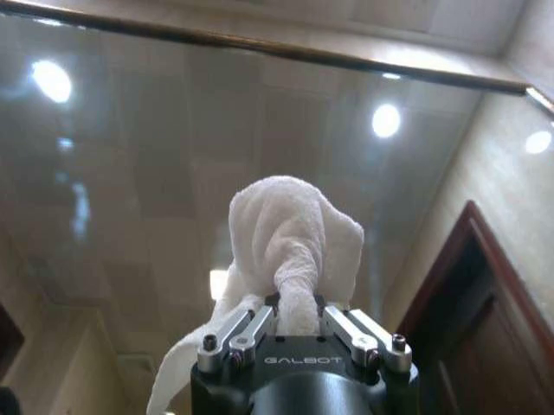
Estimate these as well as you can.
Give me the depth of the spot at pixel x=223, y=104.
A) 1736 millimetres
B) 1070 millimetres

B

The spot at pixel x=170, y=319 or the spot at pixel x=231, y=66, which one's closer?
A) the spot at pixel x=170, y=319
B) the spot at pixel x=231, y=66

B

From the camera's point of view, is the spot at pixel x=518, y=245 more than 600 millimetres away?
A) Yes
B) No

A

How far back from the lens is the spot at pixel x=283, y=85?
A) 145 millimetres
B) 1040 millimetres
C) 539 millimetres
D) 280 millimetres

B

